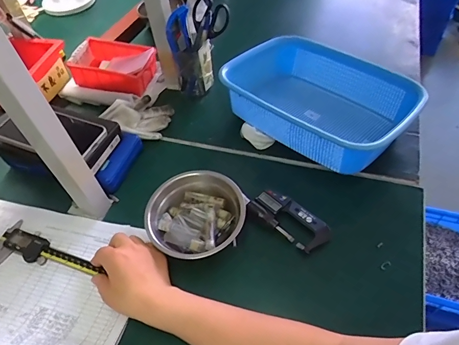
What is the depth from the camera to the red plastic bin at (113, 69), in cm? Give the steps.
Edge pixels: (68, 59), (155, 73)
True span across the line of sight ≈ 17.5 cm
Span in pixels = √((155 - 68)² + (73 - 59)²) = 88 px
Focal length ≈ 360 px
Distance from the camera = focal length · true span / span in pixels = 360 · 17.5 / 88 = 71.6 cm
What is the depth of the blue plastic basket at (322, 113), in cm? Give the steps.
Edge pixels: (230, 60), (393, 141)
True span across the line of sight ≈ 31.5 cm
Span in pixels = √((393 - 230)² + (141 - 60)²) = 182 px
Distance from the camera = focal length · true span / span in pixels = 360 · 31.5 / 182 = 62.3 cm
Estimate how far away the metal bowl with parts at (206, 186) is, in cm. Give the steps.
Edge pixels: (144, 213), (246, 213)
True span across the line of sight ≈ 13.8 cm
Span in pixels = 246 - 144 = 102 px
Distance from the camera = focal length · true span / span in pixels = 360 · 13.8 / 102 = 48.7 cm
